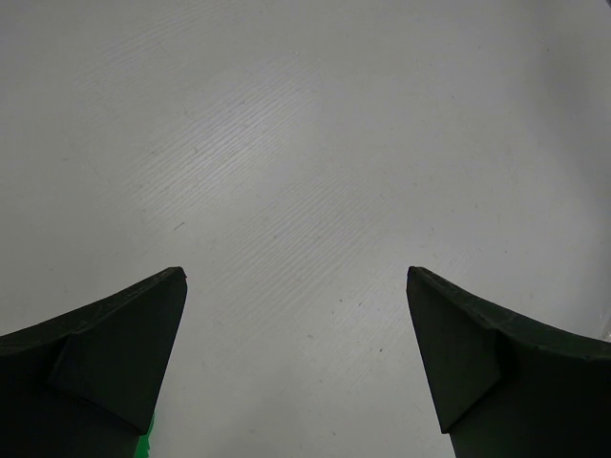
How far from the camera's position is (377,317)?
359 mm

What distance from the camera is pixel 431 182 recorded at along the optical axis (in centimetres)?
40.3

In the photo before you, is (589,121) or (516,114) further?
(589,121)

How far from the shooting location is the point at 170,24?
0.332 meters

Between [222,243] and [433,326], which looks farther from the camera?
[222,243]

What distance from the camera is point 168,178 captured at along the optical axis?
0.312 m

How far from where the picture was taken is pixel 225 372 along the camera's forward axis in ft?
1.004

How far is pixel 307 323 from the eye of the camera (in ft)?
1.099

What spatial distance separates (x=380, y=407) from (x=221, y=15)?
39.8 cm

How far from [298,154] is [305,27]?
0.137 meters

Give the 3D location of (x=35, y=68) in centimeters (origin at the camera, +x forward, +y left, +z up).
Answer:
(29.1, 21.4, 13.1)

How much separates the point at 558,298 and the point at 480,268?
0.122 meters

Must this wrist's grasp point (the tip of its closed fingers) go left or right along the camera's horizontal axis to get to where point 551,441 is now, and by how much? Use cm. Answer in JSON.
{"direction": "right", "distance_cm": 4.9}

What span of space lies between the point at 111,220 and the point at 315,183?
179mm

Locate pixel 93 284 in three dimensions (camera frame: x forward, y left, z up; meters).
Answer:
(0.283, 0.164, -0.038)

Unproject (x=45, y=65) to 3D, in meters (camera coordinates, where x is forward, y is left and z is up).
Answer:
(0.293, 0.208, 0.134)

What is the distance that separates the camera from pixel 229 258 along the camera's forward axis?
320 mm

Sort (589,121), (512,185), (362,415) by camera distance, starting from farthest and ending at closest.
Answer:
1. (589,121)
2. (512,185)
3. (362,415)

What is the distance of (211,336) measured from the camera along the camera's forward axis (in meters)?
0.306

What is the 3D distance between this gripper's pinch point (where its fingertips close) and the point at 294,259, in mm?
190

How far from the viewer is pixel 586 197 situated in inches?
19.12

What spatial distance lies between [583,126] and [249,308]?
51.0 cm

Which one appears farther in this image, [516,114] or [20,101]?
[516,114]

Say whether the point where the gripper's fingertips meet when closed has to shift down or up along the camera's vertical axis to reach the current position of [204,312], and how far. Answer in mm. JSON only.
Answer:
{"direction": "down", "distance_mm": 48}

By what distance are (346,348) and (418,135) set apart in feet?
0.782

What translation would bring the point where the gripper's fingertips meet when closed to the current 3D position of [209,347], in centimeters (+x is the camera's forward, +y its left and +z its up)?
(15.5, 7.5, -7.6)

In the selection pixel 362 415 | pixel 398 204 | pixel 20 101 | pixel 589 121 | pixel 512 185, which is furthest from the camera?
pixel 589 121
